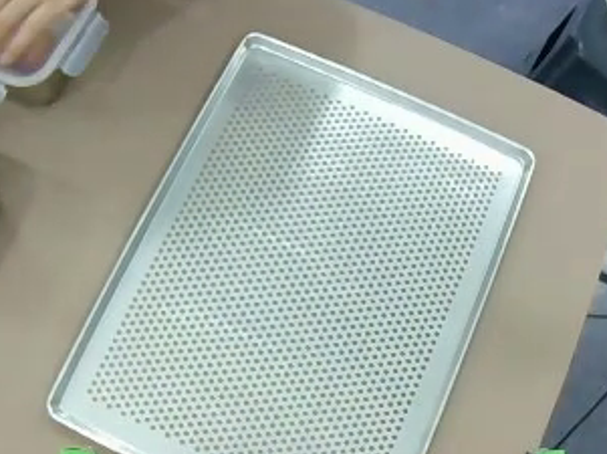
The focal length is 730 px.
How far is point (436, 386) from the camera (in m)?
0.615
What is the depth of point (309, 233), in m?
0.647
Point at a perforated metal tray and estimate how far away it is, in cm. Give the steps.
Pixel: (273, 342)
Opposite edges: (142, 220), (458, 364)
Size in pixels = sqrt((458 - 142)**2 + (364 - 220)**2) = 347 px
Physical size ~ 30.6 cm
Depth = focal length * physical size / size in pixels = 730 * 30.6 / 347 = 64.4 cm
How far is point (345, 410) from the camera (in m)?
0.608
